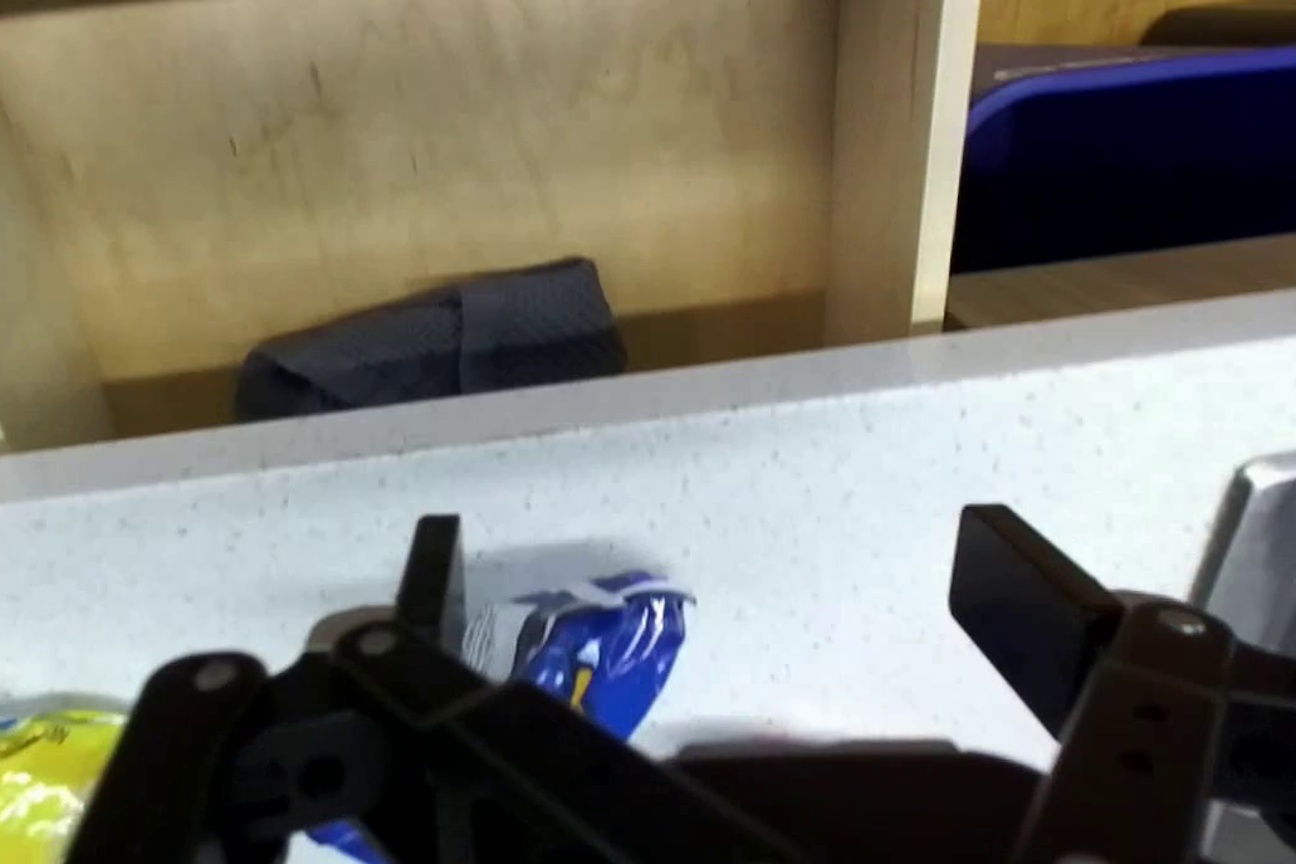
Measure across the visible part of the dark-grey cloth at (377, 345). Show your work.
Actual size ≈ 16.4 cm
Edges: (243, 364), (611, 314)
Size in the image = √((611 - 243)² + (364 - 314)²) = 371 px
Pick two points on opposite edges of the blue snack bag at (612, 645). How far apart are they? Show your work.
Actual size ≈ 5.8 cm
Edges: (512, 599), (669, 671)
Size in the image = √((669 - 512)² + (671 - 599)²) = 173 px
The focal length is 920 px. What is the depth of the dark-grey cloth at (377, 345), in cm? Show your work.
Depth = focal length · actual size / size in the image = 920 · 16.4 / 371 = 40.7 cm
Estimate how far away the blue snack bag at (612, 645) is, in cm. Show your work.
Depth = focal length · actual size / size in the image = 920 · 5.8 / 173 = 30.8 cm
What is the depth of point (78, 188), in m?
0.392
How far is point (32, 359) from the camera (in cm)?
37.3
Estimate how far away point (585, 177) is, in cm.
39.8
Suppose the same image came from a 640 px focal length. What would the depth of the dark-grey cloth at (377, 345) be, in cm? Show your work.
Depth = focal length · actual size / size in the image = 640 · 16.4 / 371 = 28.3 cm
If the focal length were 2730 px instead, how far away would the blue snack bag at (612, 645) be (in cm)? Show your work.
Depth = focal length · actual size / size in the image = 2730 · 5.8 / 173 = 91.5 cm
